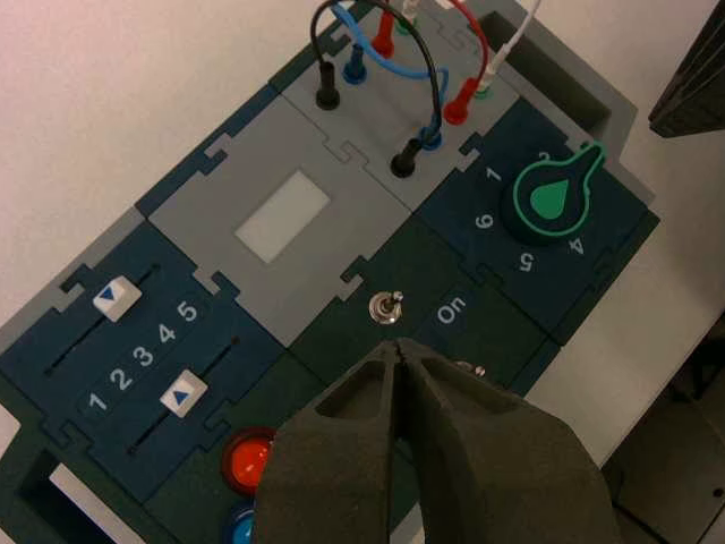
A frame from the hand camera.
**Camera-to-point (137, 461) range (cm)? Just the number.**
24.0

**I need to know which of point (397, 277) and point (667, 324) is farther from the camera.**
point (667, 324)

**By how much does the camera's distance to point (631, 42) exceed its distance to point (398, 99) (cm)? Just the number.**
13.0

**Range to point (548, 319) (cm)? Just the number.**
27.3

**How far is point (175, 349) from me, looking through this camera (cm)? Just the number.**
25.1

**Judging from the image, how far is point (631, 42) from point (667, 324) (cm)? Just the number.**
24.2

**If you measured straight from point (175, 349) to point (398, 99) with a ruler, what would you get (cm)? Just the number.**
18.7

